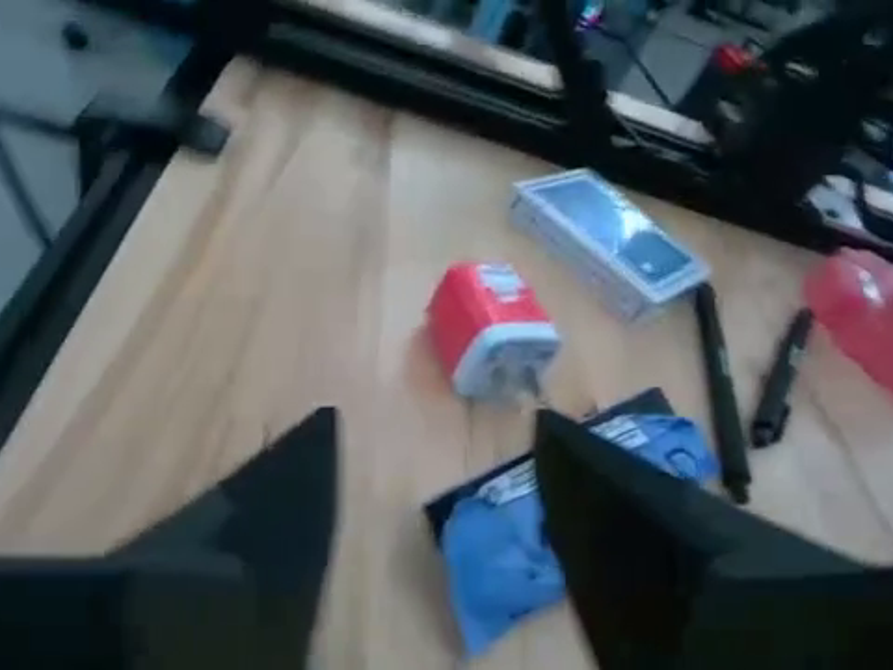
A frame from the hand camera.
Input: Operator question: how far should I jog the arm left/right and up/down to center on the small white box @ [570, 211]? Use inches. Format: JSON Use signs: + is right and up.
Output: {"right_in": 3.2, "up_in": 0.4}
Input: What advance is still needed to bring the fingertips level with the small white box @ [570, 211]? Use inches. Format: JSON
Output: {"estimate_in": 8.0}
